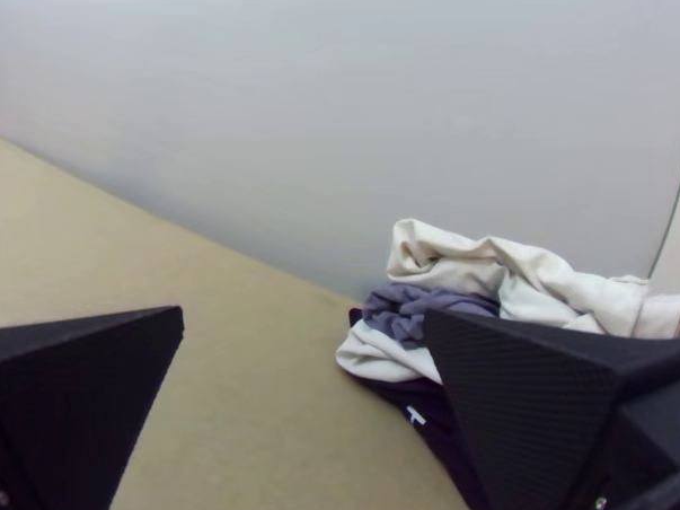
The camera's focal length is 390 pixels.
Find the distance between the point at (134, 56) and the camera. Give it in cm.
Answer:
55.4 centimetres
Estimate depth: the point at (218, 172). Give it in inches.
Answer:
23.5 inches
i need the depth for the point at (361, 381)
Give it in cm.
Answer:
37.3 centimetres
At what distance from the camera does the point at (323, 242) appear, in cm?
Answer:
61.4 centimetres
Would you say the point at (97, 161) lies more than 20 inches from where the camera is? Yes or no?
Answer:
yes
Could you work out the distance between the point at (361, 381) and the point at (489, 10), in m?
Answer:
0.576 metres
